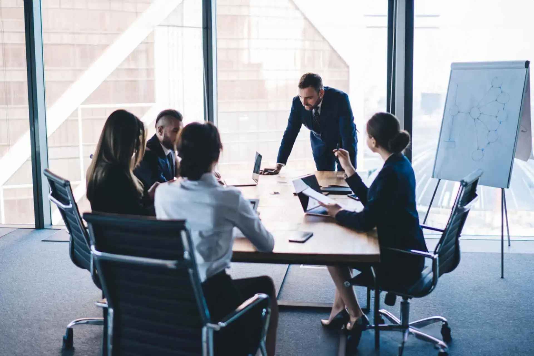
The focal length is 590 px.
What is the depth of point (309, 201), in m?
2.979
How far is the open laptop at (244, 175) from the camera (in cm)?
386.3
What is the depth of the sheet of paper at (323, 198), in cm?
280.5
